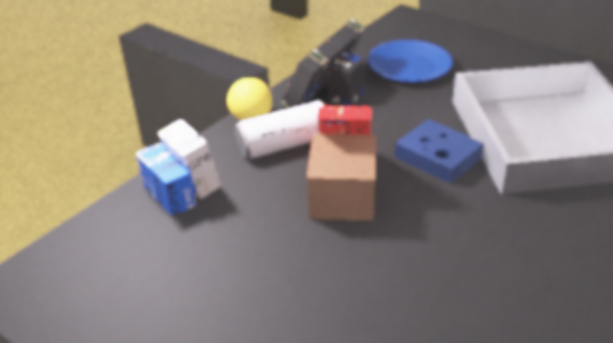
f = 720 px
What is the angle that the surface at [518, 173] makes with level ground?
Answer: About 89 deg
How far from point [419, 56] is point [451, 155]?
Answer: About 13.0 in
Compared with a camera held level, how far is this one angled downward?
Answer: About 37 deg
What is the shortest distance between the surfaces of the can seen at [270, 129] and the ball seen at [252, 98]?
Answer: About 1.1 in
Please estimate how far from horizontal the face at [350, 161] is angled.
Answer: About 0 deg
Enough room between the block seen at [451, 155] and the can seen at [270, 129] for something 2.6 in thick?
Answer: Yes
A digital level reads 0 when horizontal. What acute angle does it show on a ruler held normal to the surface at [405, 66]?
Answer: About 89 deg
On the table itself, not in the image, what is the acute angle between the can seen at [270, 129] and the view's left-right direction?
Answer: About 24 deg
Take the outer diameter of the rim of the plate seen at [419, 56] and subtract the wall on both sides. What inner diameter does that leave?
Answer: About 5.4 in
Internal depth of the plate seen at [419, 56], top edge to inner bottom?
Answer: About 0.5 in
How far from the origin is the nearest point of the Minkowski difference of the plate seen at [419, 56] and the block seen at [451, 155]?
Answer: About 5.0 in
